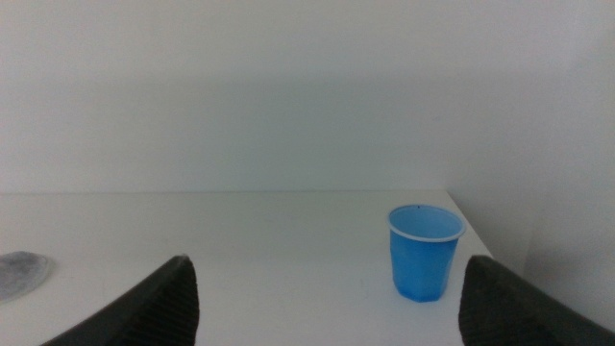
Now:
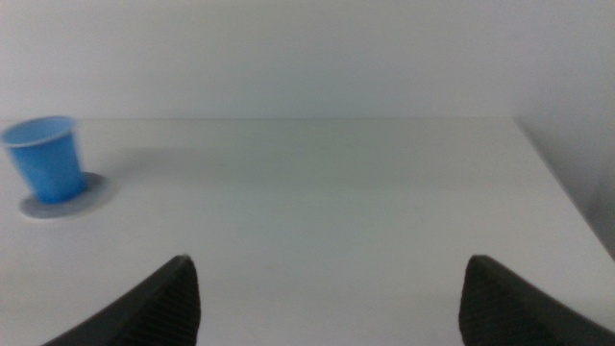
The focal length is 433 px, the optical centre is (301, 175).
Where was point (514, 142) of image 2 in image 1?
hidden
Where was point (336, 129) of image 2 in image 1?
[282, 201]
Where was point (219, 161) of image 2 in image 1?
[164, 237]
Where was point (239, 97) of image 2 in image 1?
[187, 171]
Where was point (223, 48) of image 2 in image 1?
[172, 125]
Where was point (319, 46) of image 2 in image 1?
[265, 125]
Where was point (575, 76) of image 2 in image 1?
[494, 154]
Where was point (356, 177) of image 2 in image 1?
[301, 251]
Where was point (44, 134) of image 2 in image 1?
out of view
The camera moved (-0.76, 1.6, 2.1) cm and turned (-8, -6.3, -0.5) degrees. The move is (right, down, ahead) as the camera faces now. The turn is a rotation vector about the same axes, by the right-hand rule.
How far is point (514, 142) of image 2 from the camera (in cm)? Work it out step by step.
Same point in image 1: hidden, so can't triangulate
Depth ~ 56.1 cm
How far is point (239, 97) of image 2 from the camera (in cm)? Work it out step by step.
Same point in image 1: (187, 171)
Lens distortion: small
With the camera's turn undone = (187, 171) rotated by (8, 6.3, 0.5) degrees = (236, 110)
Parallax in y = 110 - 97 = 13 px
Pixels from centre = 110 - 175 = -65 px
Depth = (focal length * move down - pixels from centre * move ahead) / parallax = (433 * 1.6 - (-65) * 2.1) / 13 = (692.8 - (-136.5)) / 13 = 829.3 / 13 = 63.8 cm
